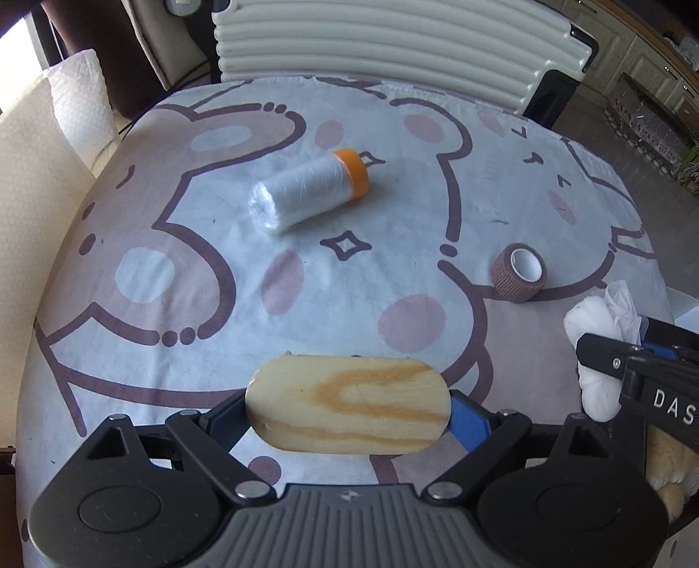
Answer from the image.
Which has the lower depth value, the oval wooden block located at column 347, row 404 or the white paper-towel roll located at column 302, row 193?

The nearer one is the oval wooden block.

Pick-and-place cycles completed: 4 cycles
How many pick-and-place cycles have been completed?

4 cycles

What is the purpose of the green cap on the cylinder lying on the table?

The cap is orange, not green.

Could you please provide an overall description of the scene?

A black gripper holds a rounded piece of wood above a table covered with a cartoon-printed cloth. Several small items rest on the cloth, including a cylinder and a small roll. A ribbed white panel stands beyond the far edge of the table.

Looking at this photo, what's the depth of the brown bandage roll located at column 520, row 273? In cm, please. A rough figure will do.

Looks like 22cm.

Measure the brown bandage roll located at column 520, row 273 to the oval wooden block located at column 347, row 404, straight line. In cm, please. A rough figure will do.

The distance is about 18cm.

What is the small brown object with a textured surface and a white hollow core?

It is a roll of brown bandage or tape.

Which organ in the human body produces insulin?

The pancreas

